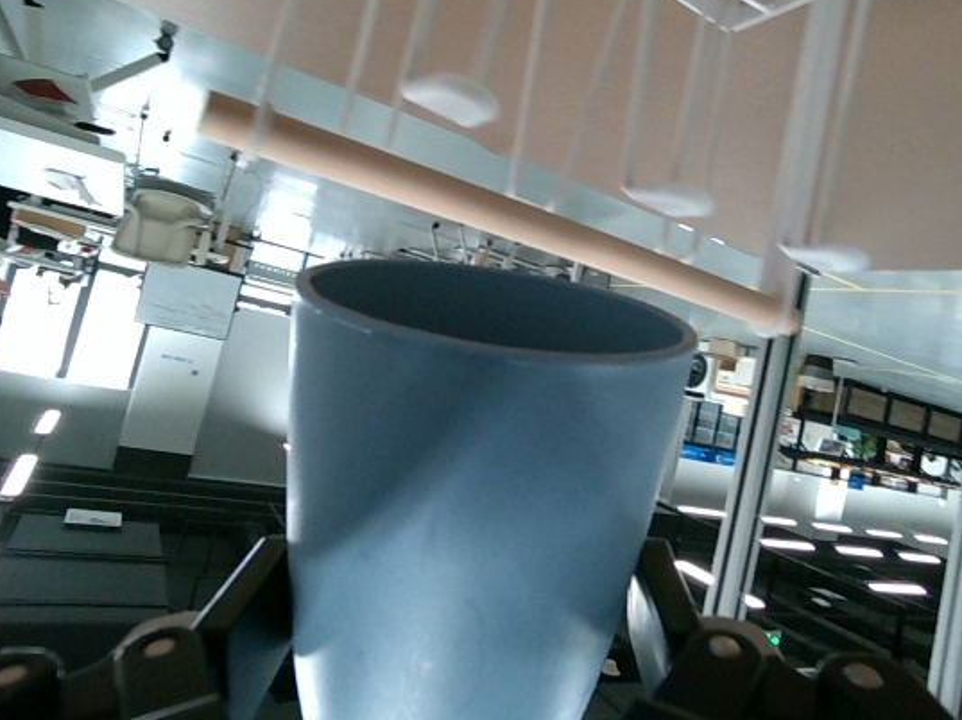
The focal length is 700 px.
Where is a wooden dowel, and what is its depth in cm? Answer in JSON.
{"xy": [470, 210], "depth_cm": 22.1}
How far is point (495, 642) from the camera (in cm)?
11.1
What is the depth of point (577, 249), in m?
0.242
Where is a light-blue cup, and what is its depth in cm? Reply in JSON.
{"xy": [470, 507], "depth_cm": 10.3}
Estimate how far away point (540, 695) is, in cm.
11.9
